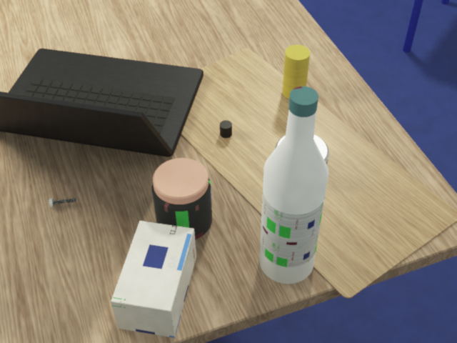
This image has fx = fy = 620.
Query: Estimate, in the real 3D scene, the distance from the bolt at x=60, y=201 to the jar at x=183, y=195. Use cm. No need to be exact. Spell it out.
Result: twenty-two centimetres
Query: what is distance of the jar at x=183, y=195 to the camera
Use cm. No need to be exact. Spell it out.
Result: eighty-three centimetres
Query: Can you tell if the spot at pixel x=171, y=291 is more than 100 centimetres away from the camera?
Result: nope
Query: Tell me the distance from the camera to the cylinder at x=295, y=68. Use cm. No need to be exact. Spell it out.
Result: one hundred five centimetres
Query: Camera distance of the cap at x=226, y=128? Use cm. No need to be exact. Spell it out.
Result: one hundred two centimetres
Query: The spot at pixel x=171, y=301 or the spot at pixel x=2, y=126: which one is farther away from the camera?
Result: the spot at pixel x=2, y=126
